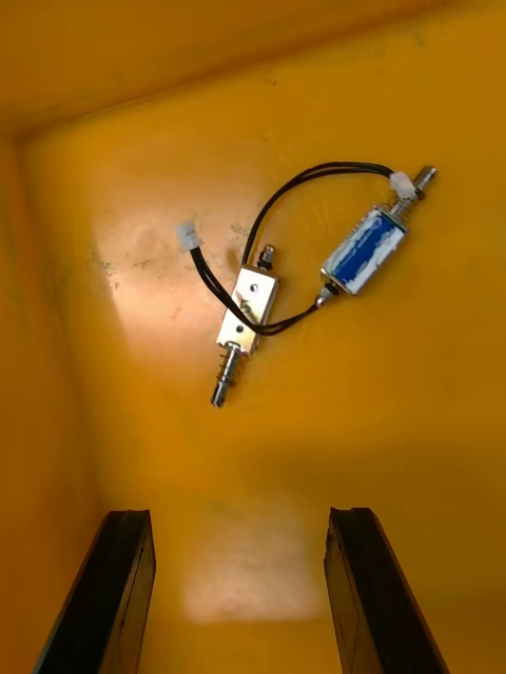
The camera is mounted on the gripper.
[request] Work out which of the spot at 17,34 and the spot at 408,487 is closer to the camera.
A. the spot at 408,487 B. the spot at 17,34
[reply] B.
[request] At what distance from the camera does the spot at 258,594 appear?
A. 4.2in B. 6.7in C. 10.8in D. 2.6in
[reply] B.
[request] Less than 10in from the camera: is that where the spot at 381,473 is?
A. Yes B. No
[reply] A.
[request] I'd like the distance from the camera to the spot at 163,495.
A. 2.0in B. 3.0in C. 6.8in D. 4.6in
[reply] C.
